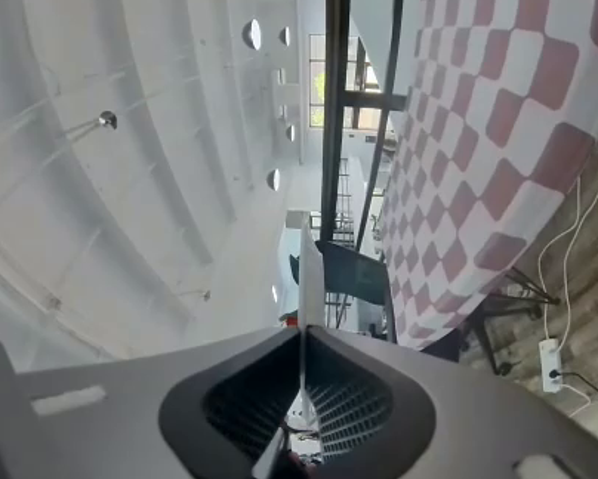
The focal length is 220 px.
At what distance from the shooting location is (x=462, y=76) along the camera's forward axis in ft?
1.124

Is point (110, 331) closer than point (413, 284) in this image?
No

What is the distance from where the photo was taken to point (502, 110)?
25.2cm

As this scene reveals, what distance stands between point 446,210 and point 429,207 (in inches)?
3.55

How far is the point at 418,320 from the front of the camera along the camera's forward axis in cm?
58.9

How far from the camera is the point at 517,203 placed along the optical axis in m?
0.251

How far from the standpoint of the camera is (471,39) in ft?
0.916

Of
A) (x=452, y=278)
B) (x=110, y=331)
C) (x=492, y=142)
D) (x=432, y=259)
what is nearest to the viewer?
(x=492, y=142)

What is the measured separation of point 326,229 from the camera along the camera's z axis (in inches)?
50.05

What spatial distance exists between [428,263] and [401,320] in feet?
0.888

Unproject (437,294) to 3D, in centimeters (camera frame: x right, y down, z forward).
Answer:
(34.1, 14.2, 49.7)

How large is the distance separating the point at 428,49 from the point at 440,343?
1164mm

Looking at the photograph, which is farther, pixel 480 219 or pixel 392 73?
pixel 392 73

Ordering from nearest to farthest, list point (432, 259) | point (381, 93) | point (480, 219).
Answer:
point (480, 219)
point (432, 259)
point (381, 93)

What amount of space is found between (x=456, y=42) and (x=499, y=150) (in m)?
0.307

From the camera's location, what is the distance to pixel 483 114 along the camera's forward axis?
30.4 centimetres

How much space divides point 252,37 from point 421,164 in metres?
4.192

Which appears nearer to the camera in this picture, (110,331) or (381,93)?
(381,93)

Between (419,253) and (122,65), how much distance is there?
4229 mm

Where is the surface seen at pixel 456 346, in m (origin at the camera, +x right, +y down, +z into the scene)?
(0.701, 0.497, 0.838)

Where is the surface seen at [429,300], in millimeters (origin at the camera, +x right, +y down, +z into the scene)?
(342, 166, 532)

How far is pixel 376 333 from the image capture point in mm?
1413

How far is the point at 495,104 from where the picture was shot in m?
0.267
